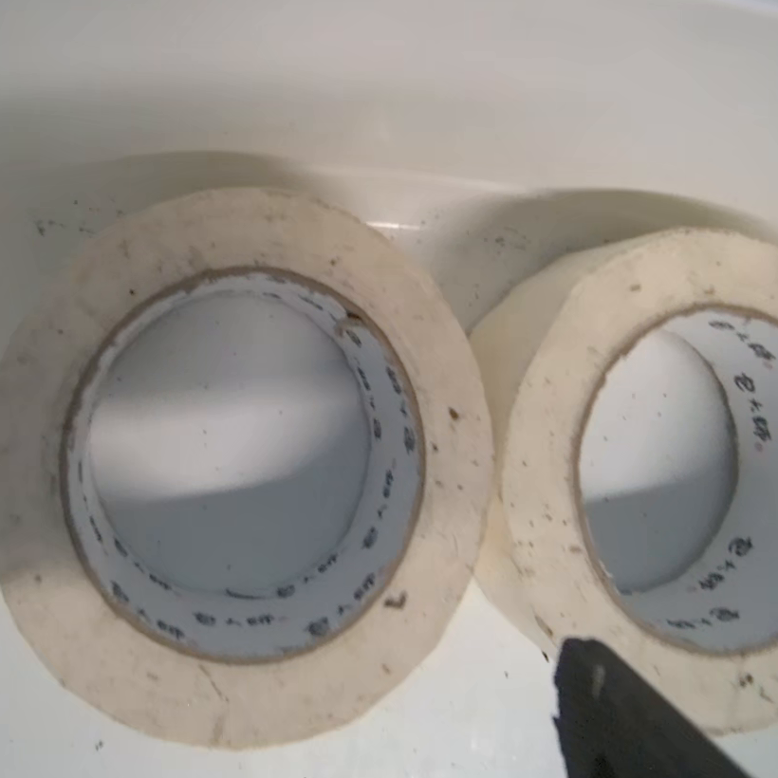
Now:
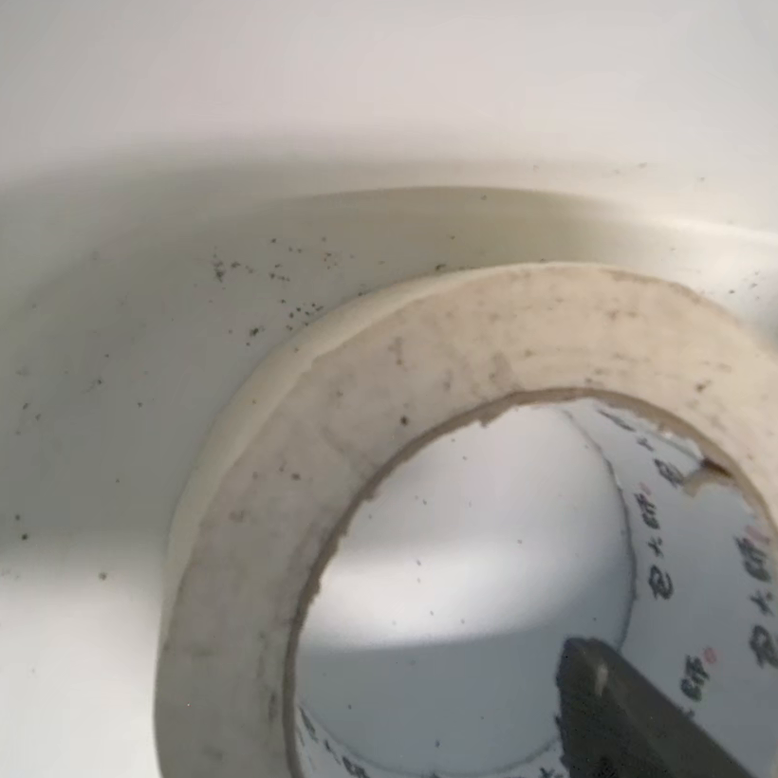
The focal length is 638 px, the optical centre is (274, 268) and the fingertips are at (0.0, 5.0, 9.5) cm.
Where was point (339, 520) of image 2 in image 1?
[91, 359]
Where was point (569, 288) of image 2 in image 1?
[238, 203]
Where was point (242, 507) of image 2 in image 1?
[25, 353]
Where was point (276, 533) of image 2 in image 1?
[49, 369]
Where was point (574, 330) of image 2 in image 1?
[243, 229]
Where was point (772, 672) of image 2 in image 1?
[412, 455]
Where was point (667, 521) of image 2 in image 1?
[371, 381]
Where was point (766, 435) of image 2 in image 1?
[381, 291]
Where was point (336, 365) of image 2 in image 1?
[84, 259]
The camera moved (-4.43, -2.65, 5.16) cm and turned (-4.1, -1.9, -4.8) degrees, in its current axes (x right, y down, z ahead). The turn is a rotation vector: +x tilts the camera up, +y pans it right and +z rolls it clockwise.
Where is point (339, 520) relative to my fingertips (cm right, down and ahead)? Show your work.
Match in image 1: (91, 359)
Lens distortion: small
With the camera's turn undone = (91, 359) rotated by (4.1, 1.9, 4.8) degrees = (110, 298)
Shift in x = 110 - 339 = -229 px
Pixels from centre = 110 - 274 = -164 px
Depth = (focal length * move right - pixels from centre * move ahead) / shift = (638 * (-4.43) - (-164) * 5.16) / (-229) = (-2826.34 - (-846.24)) / (-229) = -1980.1 / (-229) = 8.6 cm
Right of the camera ~ 0.9 cm
Down from the camera ~ 3.2 cm
From the fingertips = (right, down, depth) - fingertips = (0.9, 3.2, 8.6) - (0.0, 5.0, 9.5) = (0.9, -1.8, -0.9) cm
Is that point where the fingertips would close? no
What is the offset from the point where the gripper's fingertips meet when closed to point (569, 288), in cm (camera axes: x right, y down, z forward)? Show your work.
Match in image 1: (238, 203)
Lens distortion: small
With the camera's turn undone = (238, 203) rotated by (4.1, 1.9, 4.8) degrees = (266, 155)
Shift in x = 266 - 569 = -303 px
Pixels from centre = 266 - 274 = -8 px
Depth = (focal length * move right - pixels from centre * move ahead) / shift = (638 * (-4.43) - (-8) * 5.16) / (-303) = (-2826.34 - (-41.28)) / (-303) = -2785.06 / (-303) = 9.2 cm
Right of the camera = (x - centre x) * depth / focal length = (569 - 274) * 9.2 / 638 = 4.3 cm
Down from the camera = (y - centre y) * depth / focal length = (288 - 268) * 9.2 / 638 = 0.3 cm
From the fingertips = (right, down, depth) - fingertips = (4.3, 0.3, 9.2) - (0.0, 5.0, 9.5) = (4.3, -4.7, -0.3) cm
Is that point where the fingertips would close? no
